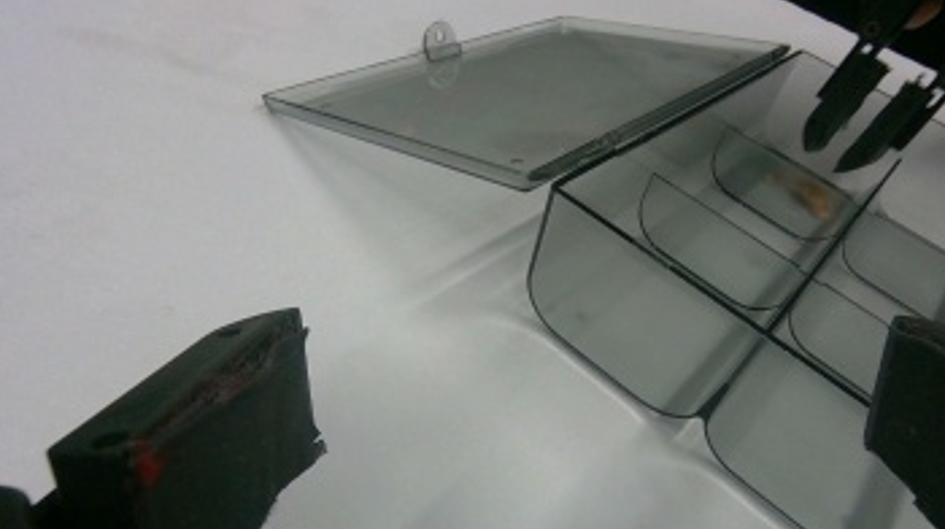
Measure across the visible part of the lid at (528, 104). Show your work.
Real span ≈ 15.4 cm
Edges: (271, 110), (706, 100)
Span in the image = √((706 - 271)² + (110 - 100)²) = 435 px
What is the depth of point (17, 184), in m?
0.164
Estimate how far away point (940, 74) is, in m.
0.212
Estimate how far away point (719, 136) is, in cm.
23.4
